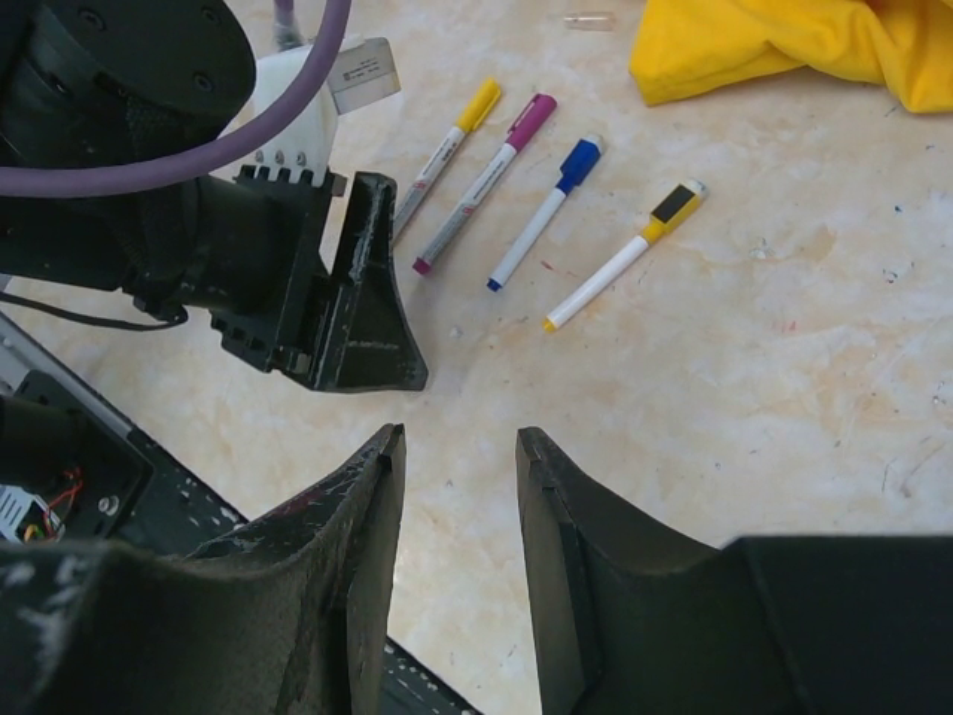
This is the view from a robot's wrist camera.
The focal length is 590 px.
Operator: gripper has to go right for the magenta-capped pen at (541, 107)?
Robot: Yep.
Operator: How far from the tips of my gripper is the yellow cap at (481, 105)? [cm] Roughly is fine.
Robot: Roughly 31 centimetres.
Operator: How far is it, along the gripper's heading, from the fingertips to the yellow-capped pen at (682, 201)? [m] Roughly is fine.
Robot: Roughly 0.18 metres.
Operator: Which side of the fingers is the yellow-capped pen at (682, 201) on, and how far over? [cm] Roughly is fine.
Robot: 11 centimetres right.
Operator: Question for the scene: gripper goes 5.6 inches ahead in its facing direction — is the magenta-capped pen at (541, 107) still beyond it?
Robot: Yep.
